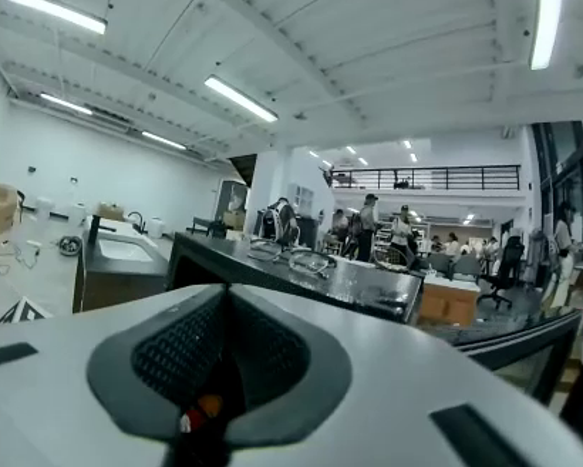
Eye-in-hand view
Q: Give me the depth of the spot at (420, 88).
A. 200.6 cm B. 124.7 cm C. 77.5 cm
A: A
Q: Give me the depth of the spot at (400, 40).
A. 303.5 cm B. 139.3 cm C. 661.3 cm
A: B
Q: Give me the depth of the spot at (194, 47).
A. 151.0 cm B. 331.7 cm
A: A
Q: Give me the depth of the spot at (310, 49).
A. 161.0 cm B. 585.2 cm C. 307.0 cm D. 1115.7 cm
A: A
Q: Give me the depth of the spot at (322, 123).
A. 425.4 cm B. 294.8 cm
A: B
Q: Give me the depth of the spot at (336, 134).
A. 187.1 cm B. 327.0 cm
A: B
